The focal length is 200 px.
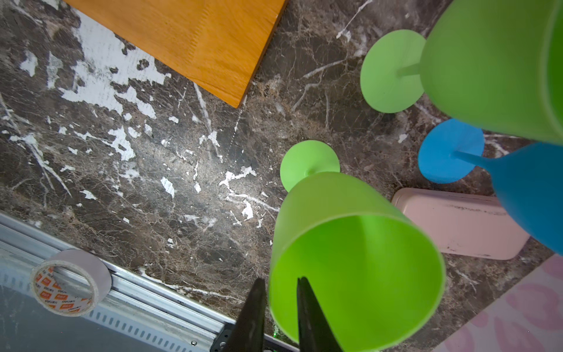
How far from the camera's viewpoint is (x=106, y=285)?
29.7 cm

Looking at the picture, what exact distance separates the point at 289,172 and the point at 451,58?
0.569 feet

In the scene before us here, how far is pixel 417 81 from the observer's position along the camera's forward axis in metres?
0.211

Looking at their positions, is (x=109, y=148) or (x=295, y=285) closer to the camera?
(x=295, y=285)

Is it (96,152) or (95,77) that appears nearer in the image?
(95,77)

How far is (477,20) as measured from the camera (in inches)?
3.25

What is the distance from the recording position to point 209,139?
0.237 meters

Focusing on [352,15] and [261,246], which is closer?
[352,15]

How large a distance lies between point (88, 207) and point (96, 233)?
0.040 m

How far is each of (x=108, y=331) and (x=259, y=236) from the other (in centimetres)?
32.8

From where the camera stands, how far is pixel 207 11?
0.179 meters

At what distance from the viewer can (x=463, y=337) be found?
381 millimetres

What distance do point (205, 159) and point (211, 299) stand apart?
22.1 centimetres

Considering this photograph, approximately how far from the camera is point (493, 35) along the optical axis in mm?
75

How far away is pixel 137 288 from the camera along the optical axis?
313 millimetres

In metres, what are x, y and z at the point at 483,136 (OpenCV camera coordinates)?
(0.237, -0.044, 0.228)

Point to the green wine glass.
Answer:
(356,259)

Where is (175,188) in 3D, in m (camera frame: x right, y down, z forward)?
(-0.137, 0.014, 0.258)
